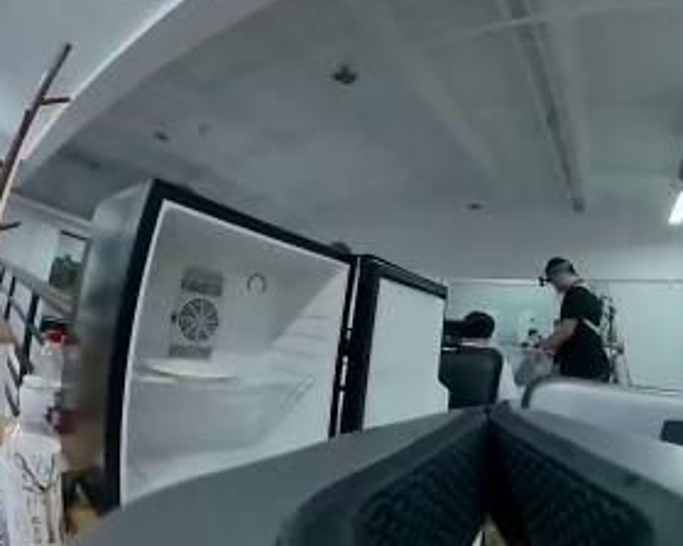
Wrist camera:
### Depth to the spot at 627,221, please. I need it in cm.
about 412.4 cm

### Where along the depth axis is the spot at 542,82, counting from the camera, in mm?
about 2552 mm

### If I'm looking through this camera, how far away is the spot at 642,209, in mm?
about 4013 mm

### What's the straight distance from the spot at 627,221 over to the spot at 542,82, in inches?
about 118.6 in

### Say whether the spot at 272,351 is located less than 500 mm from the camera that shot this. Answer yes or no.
no

